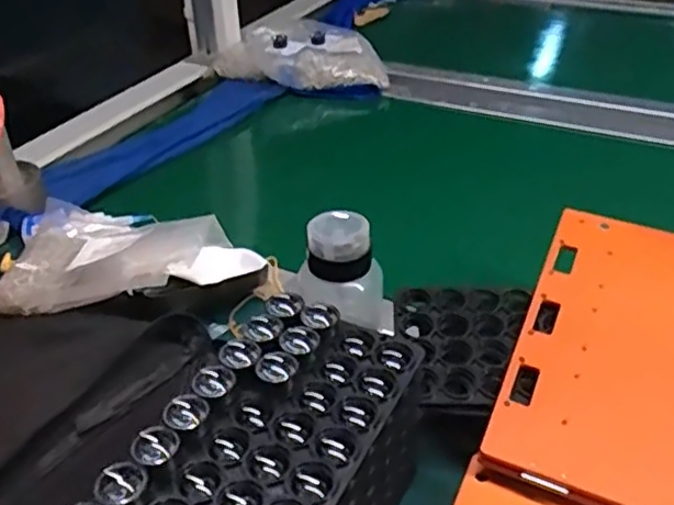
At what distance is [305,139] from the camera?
100.4 centimetres

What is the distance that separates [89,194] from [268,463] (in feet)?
1.63

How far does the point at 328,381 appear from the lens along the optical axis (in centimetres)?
38.0

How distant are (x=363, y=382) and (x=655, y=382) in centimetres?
18.7

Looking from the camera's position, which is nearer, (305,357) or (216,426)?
(216,426)

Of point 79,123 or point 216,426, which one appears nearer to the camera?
point 216,426

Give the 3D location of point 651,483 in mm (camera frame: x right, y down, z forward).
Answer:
(171, 125, 381)

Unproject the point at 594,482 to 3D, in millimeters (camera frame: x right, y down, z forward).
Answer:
(140, 125, 382)

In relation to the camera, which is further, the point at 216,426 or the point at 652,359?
the point at 652,359

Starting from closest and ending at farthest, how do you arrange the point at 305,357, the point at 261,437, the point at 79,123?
the point at 261,437
the point at 305,357
the point at 79,123

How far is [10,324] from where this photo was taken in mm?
511

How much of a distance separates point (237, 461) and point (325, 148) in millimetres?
713

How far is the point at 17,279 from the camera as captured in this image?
0.59m

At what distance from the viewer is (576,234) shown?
0.52 metres

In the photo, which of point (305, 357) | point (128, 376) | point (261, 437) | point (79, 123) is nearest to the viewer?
point (261, 437)

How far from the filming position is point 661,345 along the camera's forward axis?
0.45 metres

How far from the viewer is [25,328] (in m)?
0.51

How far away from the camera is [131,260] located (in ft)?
1.89

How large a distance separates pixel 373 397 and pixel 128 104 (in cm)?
72.1

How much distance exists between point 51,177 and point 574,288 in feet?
1.80

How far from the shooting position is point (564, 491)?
0.38m

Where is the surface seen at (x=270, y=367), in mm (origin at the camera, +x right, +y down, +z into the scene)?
(-35, 60, 367)

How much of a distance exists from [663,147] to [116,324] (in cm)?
64.5
